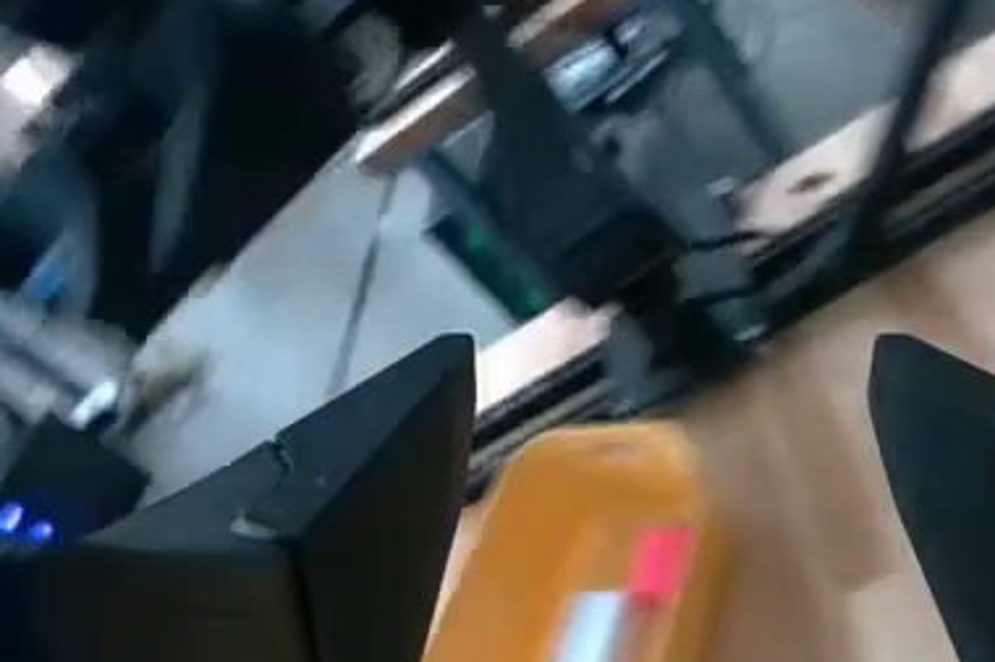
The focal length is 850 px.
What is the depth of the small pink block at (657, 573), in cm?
48.1
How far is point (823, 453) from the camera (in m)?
0.517
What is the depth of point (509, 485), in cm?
55.3
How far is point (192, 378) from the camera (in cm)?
381.1
